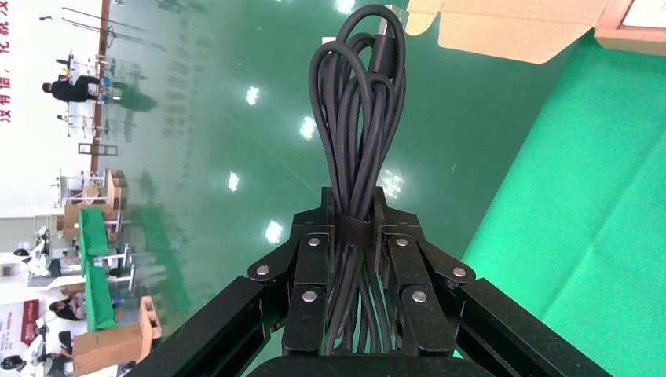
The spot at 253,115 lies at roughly 90.3 cm from the camera.
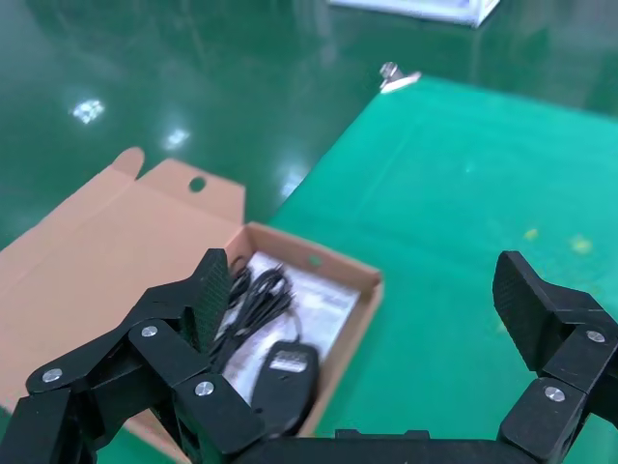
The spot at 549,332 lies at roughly 11.5 cm from the camera.
